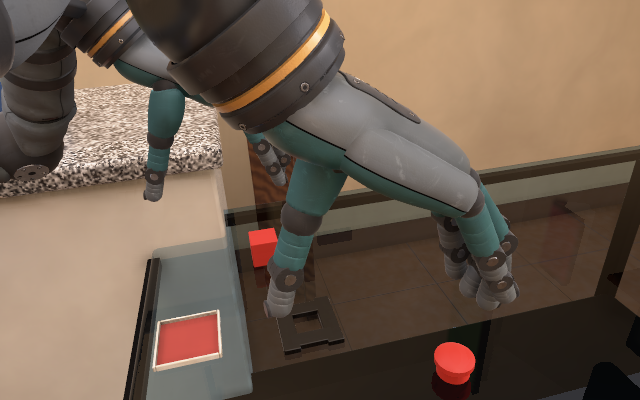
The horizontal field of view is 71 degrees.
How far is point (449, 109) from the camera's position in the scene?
1.890 metres

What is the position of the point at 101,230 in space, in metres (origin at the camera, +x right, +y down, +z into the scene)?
(-0.421, 0.059, 0.858)

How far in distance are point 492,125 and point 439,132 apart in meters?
1.932

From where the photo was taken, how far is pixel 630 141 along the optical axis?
220.9 cm

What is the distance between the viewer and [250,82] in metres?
0.155

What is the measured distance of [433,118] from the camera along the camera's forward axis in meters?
1.891

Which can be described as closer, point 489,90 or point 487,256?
point 487,256

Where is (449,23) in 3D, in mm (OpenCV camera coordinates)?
(500, -682, 1721)

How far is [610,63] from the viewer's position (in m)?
1.976

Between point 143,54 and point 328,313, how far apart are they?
481 mm

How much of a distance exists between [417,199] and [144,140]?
796 millimetres

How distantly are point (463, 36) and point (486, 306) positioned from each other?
1.725m

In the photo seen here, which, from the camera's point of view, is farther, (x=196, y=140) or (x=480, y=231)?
(x=196, y=140)

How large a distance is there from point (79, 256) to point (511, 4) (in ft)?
5.703

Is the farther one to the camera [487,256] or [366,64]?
[366,64]

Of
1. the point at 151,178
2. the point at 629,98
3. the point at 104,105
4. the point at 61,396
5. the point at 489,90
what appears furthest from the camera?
the point at 629,98

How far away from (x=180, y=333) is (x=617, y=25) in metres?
2.137

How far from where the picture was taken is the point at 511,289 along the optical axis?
23.1 cm

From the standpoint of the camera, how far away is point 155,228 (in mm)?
883

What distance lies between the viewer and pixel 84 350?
97.4cm

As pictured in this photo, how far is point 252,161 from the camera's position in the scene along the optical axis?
5.019 feet

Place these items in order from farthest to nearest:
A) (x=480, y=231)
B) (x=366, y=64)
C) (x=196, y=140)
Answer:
(x=366, y=64), (x=196, y=140), (x=480, y=231)

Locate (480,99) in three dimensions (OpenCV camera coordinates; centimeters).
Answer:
(68.6, -42.9, 190.3)
